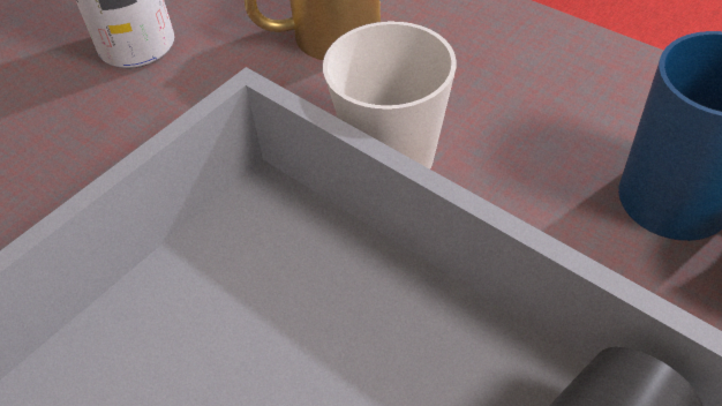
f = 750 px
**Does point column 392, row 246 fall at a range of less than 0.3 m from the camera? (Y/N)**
N

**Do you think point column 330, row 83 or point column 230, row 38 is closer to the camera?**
point column 330, row 83

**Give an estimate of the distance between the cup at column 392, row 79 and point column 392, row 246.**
about 0.124 m

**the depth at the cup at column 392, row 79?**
about 0.535 m

